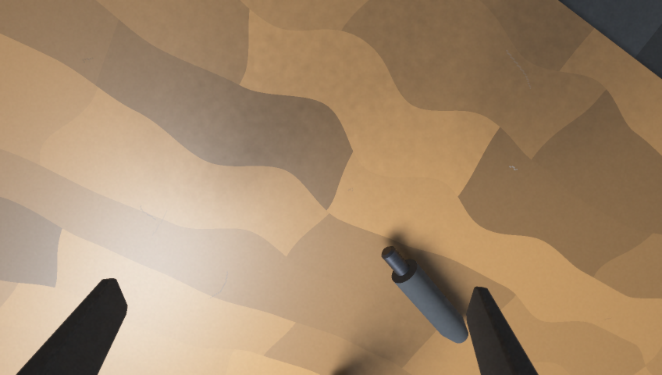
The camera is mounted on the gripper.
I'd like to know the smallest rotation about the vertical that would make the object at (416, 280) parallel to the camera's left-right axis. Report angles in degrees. 52°.
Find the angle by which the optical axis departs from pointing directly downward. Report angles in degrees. 24°.
